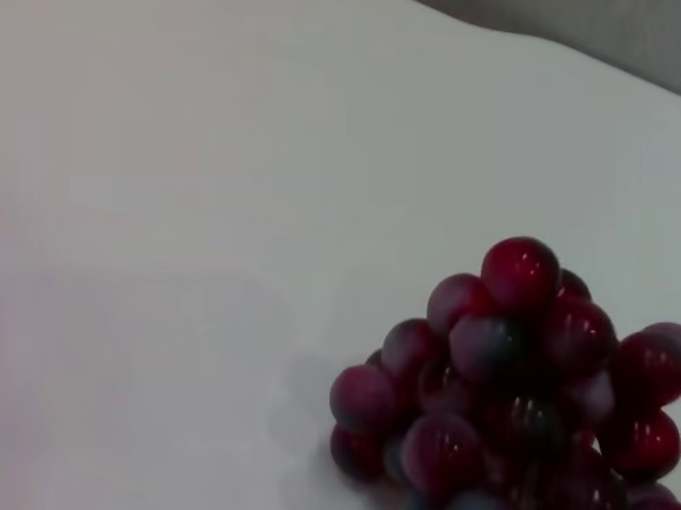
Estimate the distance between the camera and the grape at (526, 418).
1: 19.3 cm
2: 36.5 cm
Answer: 1
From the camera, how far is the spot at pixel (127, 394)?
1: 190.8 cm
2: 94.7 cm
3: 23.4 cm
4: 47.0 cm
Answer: 3
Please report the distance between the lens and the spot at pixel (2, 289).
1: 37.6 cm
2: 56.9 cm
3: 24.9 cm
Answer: 3
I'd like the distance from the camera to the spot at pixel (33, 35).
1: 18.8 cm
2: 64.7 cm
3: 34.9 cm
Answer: 3
